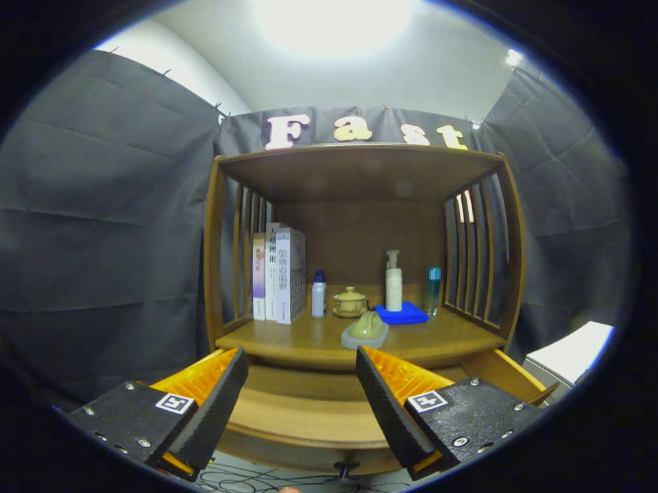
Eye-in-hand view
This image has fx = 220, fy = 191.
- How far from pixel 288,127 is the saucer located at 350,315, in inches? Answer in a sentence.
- A string stretched from the saucer located at 350,315 to pixel 288,127 would measure 52.2 in.
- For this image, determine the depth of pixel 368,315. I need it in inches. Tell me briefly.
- The image puts pixel 368,315 at a depth of 15.5 in.
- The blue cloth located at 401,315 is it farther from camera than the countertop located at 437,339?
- yes
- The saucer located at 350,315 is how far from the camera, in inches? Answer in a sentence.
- In camera coordinates, the saucer located at 350,315 has a depth of 21.0 in.
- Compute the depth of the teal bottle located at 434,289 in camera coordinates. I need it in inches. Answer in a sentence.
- From the look of it, the teal bottle located at 434,289 is 21.3 in from the camera.
